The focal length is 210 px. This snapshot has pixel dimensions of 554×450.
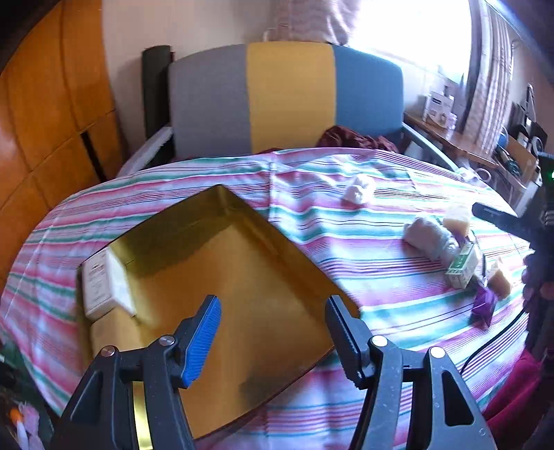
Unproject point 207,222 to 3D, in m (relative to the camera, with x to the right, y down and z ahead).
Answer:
(-0.107, -0.031, 0.338)

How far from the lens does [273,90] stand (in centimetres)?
74.8

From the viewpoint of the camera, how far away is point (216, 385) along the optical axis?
0.18 meters

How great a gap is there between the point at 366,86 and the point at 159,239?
1025mm

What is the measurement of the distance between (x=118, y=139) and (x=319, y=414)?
5.090ft

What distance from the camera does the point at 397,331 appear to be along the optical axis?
8.10 inches

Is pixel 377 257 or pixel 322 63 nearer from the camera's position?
pixel 377 257

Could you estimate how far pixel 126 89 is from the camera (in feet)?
2.69

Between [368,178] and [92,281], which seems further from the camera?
[368,178]

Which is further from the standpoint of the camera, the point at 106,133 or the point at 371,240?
the point at 106,133

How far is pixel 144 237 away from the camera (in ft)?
0.94

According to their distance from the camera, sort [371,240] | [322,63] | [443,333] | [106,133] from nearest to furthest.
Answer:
1. [443,333]
2. [371,240]
3. [322,63]
4. [106,133]

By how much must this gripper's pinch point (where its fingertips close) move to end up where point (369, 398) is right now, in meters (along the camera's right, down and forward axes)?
(0.031, 0.015, -0.082)

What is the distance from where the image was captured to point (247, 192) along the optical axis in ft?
1.28

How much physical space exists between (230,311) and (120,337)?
0.13 metres

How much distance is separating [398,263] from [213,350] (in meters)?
0.28

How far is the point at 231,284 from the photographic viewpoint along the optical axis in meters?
0.26

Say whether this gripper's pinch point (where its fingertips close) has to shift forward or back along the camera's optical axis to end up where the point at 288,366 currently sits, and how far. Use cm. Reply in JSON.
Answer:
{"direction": "forward", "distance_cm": 6.3}

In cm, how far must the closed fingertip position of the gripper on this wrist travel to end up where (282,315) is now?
11.4

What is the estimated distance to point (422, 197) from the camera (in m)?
0.39

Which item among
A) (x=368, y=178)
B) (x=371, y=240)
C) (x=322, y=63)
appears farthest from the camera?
(x=322, y=63)

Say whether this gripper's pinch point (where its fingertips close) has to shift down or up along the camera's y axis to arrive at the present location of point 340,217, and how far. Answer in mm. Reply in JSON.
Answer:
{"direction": "up", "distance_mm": 73}

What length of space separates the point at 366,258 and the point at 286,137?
78.0 centimetres

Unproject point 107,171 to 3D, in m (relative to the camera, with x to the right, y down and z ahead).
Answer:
(-0.944, -0.400, 0.896)

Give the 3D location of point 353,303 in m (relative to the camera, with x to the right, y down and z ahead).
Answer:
(0.075, 0.058, 0.181)

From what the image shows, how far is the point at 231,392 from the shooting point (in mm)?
176

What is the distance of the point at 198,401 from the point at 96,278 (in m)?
0.20
